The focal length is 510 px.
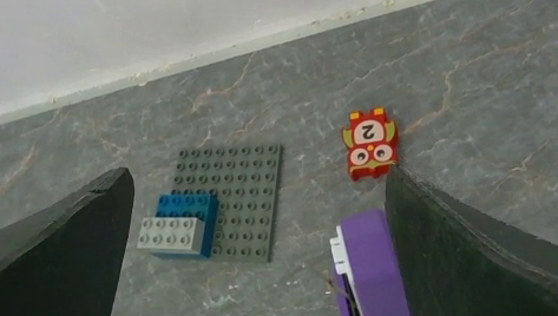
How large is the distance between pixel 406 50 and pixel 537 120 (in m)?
0.154

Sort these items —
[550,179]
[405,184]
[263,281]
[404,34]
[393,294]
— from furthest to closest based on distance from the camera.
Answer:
[404,34]
[263,281]
[550,179]
[393,294]
[405,184]

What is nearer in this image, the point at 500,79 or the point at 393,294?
the point at 393,294

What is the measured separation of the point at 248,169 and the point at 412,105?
0.614ft

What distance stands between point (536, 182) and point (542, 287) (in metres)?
0.438

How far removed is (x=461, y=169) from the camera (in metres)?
0.489

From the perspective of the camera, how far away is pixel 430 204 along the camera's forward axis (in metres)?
0.113

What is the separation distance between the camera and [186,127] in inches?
24.67

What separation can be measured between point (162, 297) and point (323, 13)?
0.379 m

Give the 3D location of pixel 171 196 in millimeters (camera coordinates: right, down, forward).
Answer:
(-117, 41, 555)

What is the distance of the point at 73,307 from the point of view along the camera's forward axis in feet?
0.342

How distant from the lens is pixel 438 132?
0.513m

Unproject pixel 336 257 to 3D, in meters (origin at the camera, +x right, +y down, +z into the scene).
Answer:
(0.032, 0.055, 0.293)

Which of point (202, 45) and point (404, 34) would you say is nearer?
point (404, 34)

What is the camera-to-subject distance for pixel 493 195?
470mm

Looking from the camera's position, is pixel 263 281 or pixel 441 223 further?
pixel 263 281

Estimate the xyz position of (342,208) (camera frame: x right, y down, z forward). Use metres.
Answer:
(0.063, 0.049, 0.515)

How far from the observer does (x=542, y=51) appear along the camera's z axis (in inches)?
20.04

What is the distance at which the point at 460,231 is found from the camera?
97 mm

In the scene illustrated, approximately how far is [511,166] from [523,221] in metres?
0.052

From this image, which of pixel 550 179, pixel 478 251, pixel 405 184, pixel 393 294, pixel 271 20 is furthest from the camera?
pixel 271 20

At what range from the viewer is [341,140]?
1.789ft

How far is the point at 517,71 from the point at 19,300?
1.715 feet
